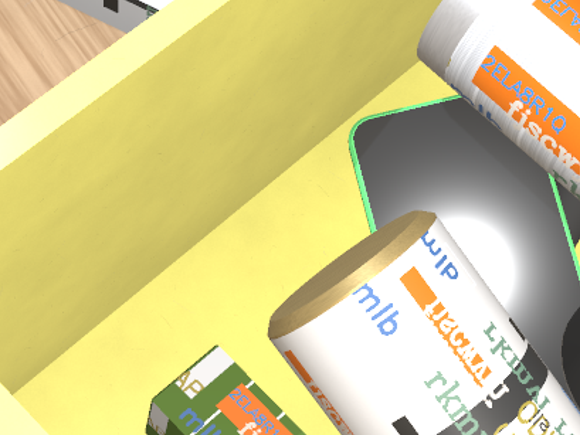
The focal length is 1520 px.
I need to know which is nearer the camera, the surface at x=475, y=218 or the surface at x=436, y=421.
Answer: The surface at x=436, y=421.
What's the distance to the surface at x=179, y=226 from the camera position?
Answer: 696 millimeters.
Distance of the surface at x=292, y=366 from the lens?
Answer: 531 millimeters.
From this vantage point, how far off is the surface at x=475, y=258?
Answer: 607 millimeters.
